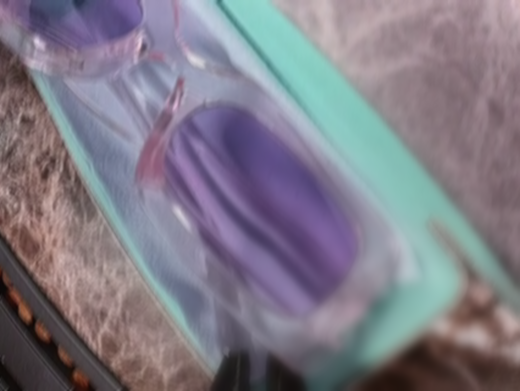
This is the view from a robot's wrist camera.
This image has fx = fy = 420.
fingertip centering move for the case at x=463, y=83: 1.6 cm right / 8.0 cm up
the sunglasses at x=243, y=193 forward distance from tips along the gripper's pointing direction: 1.4 cm
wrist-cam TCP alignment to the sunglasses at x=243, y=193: 0.3 cm left / 4.2 cm up
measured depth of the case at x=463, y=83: 3.0 cm
